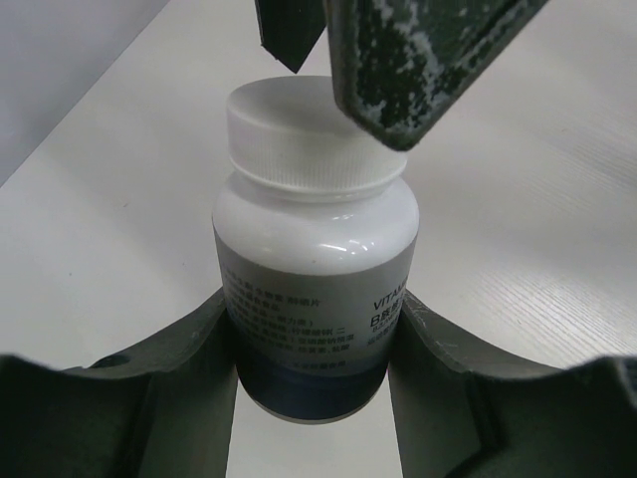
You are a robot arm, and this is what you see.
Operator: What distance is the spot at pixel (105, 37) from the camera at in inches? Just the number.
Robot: 19.9
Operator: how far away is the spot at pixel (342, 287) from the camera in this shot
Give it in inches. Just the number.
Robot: 3.3
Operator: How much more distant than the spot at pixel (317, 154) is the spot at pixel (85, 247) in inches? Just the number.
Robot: 15.7
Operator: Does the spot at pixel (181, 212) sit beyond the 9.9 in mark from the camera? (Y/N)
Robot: Y
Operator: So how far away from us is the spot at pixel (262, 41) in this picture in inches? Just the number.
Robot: 4.5
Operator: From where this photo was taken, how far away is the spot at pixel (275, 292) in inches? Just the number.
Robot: 3.4
